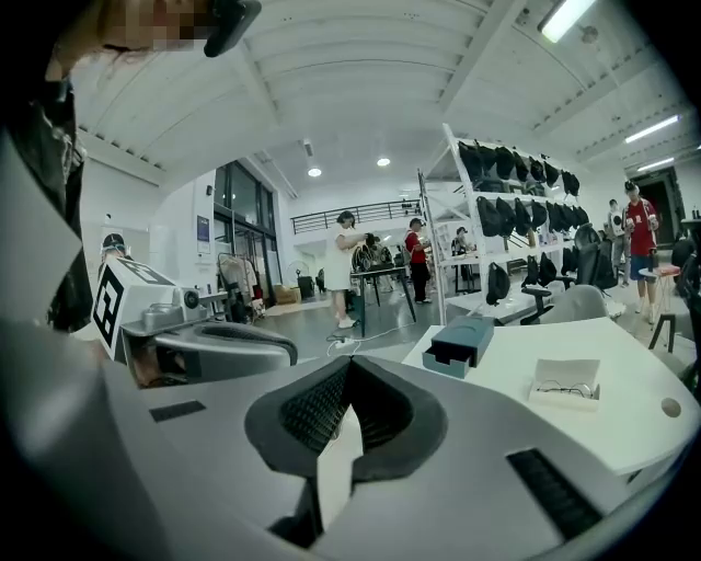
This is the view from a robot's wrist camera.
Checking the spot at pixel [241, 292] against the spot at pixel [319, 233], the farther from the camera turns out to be the spot at pixel [319, 233].
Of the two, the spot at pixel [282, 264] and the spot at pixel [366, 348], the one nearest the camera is the spot at pixel [366, 348].
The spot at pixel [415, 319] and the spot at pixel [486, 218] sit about 5.2 feet from each other.
